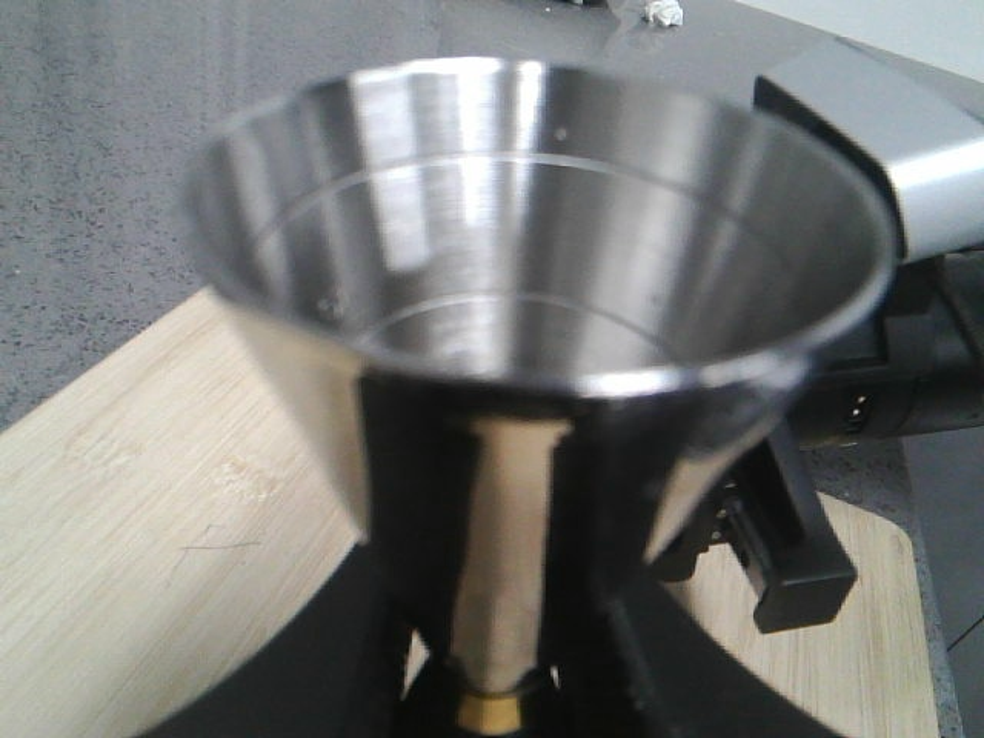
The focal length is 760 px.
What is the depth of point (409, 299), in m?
0.110
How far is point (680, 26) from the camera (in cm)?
95.3
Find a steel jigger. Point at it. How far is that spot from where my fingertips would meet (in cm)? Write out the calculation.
Where the fingertips would meet: pixel (490, 553), depth ≈ 11.6 cm
Steel jigger: pixel (531, 291), depth ≈ 11.4 cm
Forward = object depth - fingertip depth = 11.4 - 11.6 = -0.2 cm
Right of the fingertips ≈ 0.6 cm
Down from the fingertips ≈ -4.0 cm
Distance = √(forward² + right² + down²) = √((-0.2)² + 0.6² + (-4.0)²) = 4.0 cm
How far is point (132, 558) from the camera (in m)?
0.201
